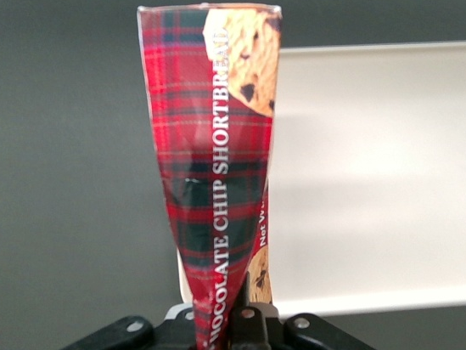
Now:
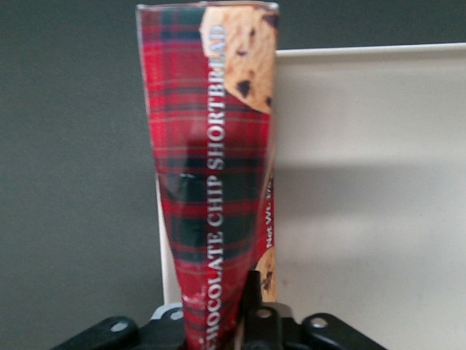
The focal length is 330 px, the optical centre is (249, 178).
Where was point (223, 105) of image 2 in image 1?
moved
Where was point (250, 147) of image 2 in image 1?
moved
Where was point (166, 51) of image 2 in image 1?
moved
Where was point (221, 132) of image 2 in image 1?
moved
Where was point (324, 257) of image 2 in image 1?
hidden
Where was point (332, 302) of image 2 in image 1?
[270, 195]
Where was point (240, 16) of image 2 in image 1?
moved
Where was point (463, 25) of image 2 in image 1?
[337, 33]
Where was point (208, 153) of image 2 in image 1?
moved
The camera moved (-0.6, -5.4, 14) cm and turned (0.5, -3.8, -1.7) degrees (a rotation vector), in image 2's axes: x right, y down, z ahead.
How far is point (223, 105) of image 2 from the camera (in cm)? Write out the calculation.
In image 1: it moved, so can't triangulate
Depth ≈ 8.4 cm
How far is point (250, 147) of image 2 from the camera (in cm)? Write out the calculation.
In image 1: it moved, so can't triangulate
Depth ≈ 8.8 cm
